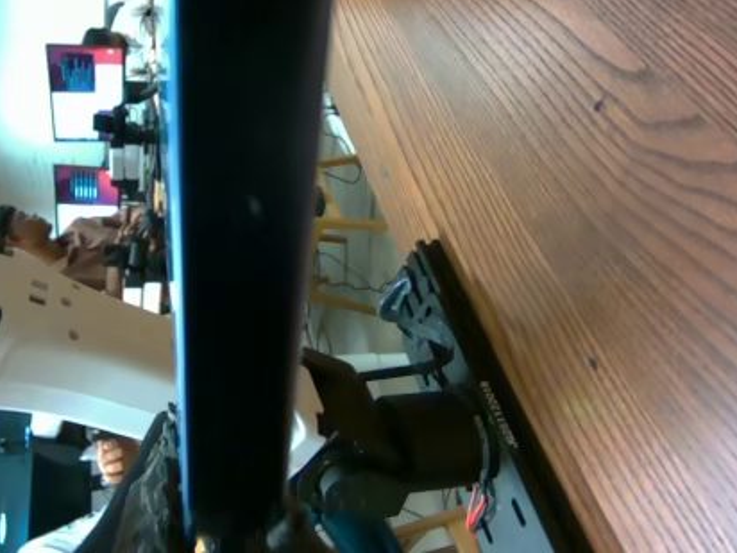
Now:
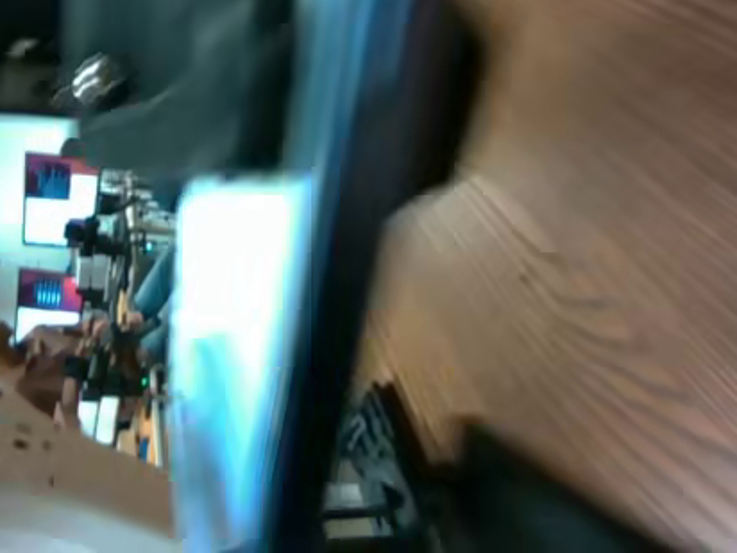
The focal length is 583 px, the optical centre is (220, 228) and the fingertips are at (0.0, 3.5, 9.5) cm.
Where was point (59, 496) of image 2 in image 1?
[83, 349]
